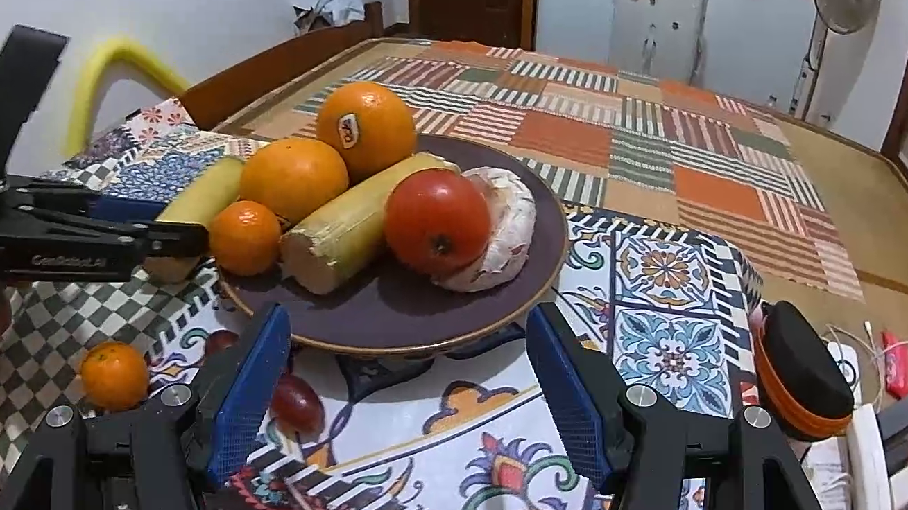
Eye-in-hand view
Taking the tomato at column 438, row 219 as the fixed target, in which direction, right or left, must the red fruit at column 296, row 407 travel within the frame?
Right

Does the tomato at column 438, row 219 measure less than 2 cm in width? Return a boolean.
False

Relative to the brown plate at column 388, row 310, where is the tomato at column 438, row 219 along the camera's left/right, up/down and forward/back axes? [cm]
Right 2.2 cm; up 4.3 cm; back 1.6 cm

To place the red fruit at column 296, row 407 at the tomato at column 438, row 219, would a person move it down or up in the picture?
Up

